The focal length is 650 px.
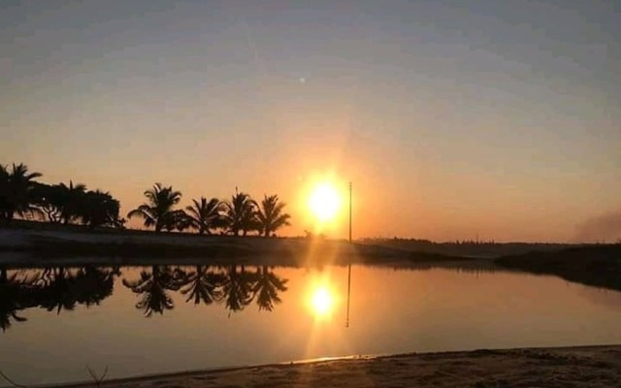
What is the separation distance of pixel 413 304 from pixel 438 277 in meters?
17.7

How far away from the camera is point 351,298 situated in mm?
22969

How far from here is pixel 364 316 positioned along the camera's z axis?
699 inches

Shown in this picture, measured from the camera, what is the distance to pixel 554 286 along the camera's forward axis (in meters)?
34.3

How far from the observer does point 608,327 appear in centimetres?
1756

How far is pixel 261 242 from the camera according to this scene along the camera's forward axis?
68.9 meters

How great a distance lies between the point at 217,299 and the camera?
2091cm

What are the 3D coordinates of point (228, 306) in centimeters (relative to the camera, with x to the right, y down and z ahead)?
(-239, 327, 1908)

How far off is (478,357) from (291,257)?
55420 millimetres

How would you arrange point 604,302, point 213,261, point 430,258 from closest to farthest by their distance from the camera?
point 604,302
point 213,261
point 430,258

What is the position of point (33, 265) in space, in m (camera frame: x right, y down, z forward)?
(-15.95, 4.11, 37.62)

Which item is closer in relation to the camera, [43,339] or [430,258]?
[43,339]

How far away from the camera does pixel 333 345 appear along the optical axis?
12836 millimetres

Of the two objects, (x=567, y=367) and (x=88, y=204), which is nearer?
(x=567, y=367)

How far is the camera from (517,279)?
39.8 metres

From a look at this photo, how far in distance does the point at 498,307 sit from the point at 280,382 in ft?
48.6

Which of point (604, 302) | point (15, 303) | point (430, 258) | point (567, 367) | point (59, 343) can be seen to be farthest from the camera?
point (430, 258)

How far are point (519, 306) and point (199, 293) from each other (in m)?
11.0

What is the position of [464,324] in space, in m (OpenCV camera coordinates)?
(4.01, 3.40, 17.02)

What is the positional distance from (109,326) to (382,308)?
852cm

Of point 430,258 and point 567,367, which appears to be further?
point 430,258

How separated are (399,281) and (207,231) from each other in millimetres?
39864

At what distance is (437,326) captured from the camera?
1648 centimetres
